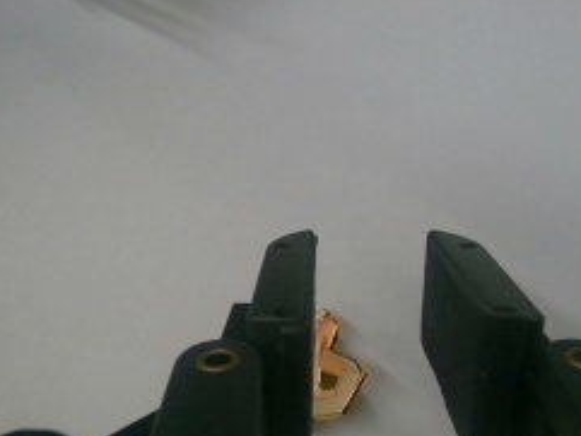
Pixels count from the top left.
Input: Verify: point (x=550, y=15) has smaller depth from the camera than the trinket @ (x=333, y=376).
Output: no
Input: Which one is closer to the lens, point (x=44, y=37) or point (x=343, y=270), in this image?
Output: point (x=343, y=270)
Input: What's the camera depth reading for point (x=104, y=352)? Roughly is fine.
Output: 19 centimetres
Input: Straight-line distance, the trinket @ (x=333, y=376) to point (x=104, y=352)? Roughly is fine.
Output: 9 centimetres
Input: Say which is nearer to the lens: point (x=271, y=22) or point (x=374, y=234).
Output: point (x=374, y=234)
